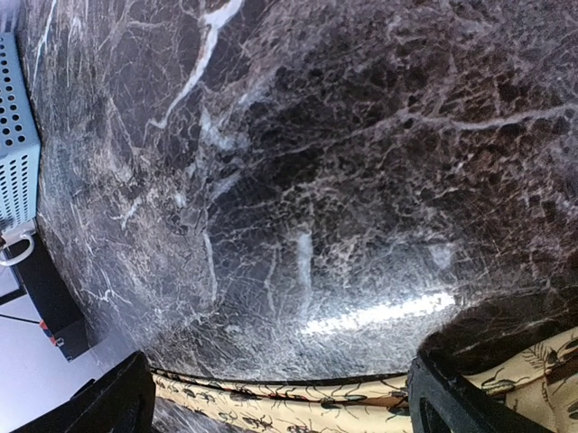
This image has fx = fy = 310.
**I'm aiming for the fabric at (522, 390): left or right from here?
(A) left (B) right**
B

